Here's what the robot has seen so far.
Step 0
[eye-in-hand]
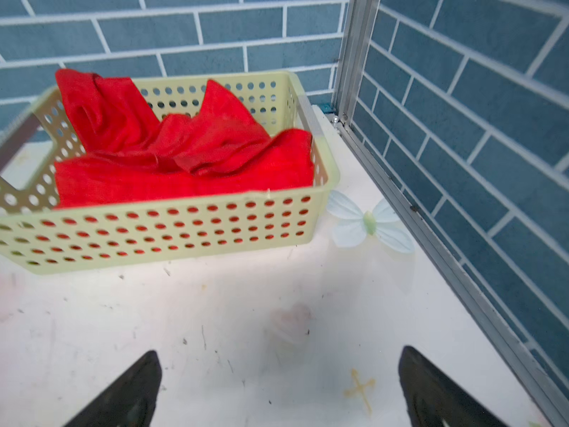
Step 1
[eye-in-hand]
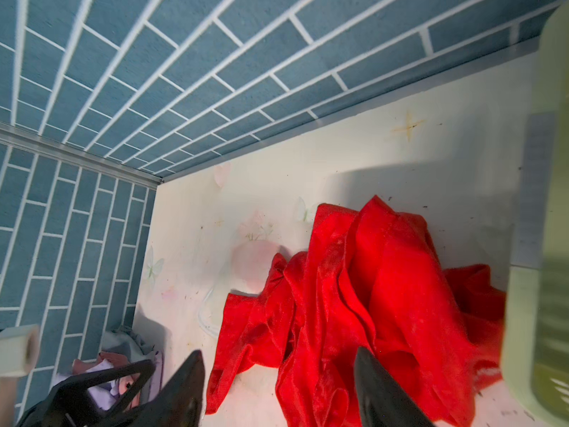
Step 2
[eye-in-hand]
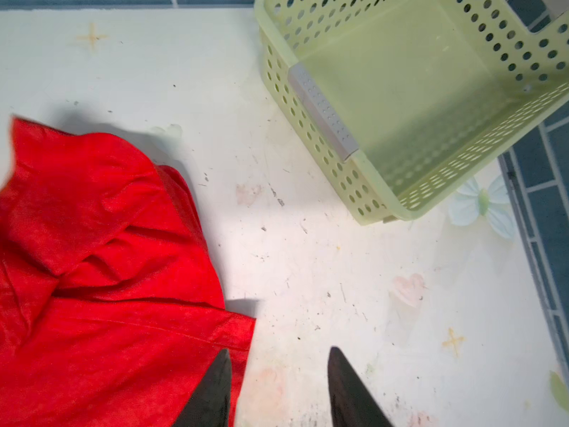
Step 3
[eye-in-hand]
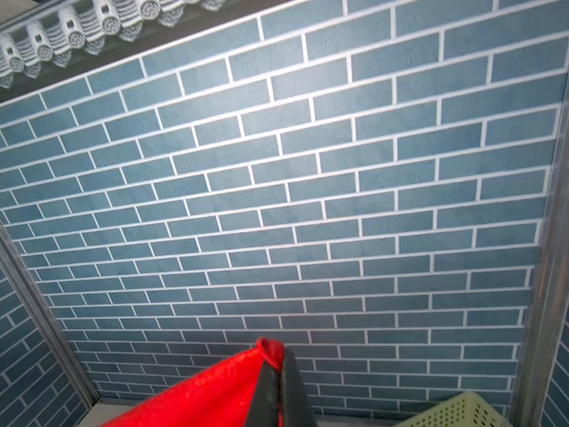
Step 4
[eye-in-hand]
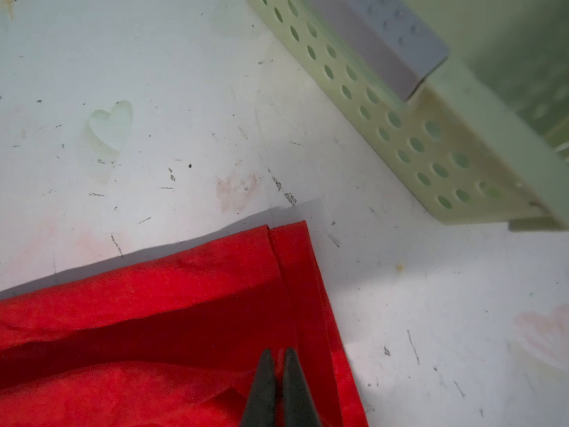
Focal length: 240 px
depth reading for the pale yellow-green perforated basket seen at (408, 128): 4.3 in
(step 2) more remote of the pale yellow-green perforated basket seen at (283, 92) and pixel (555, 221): Pixel (555, 221)
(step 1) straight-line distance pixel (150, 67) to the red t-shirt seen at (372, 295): 13.6 in
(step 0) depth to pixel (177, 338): 7.5 in
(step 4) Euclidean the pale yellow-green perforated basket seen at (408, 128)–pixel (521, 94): 4.0 in
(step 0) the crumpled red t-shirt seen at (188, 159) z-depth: 7.5 in
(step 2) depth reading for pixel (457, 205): 11.6 in
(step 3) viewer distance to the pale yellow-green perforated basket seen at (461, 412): 21.4 in
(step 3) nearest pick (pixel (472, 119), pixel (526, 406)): Pixel (472, 119)
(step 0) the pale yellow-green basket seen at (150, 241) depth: 8.1 in
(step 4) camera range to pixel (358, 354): 5.6 in
